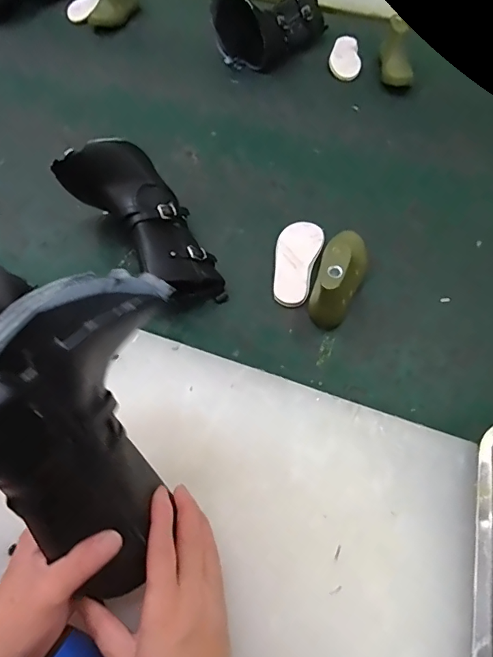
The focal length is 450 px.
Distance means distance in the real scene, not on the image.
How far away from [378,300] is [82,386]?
403mm

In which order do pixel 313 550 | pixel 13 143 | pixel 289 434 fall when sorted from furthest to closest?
pixel 13 143, pixel 289 434, pixel 313 550

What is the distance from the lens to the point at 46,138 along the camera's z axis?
700 mm

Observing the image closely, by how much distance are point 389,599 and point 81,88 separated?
2.863 ft

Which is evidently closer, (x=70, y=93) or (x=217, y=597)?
(x=217, y=597)

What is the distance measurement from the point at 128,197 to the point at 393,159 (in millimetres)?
407

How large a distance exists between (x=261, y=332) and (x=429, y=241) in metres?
0.269

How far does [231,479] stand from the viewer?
1.270 feet

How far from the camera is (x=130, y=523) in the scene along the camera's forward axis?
0.302 meters

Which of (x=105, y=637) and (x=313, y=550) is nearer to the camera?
(x=105, y=637)

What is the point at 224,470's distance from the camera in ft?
1.284

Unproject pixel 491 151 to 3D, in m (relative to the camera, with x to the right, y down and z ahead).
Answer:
(0.384, -0.278, 0.704)

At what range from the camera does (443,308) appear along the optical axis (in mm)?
544

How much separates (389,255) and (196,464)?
36.7 cm

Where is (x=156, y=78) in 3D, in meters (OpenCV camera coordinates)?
(-0.164, -0.455, 0.819)

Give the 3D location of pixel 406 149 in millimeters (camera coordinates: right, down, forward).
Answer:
(251, -281, 705)

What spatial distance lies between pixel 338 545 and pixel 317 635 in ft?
0.206

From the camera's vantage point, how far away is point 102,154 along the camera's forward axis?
1.705ft

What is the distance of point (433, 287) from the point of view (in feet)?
1.836

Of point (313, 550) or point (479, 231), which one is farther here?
point (479, 231)

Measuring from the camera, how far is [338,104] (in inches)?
30.25

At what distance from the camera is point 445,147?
2.330 ft

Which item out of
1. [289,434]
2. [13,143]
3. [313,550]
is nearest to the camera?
[313,550]
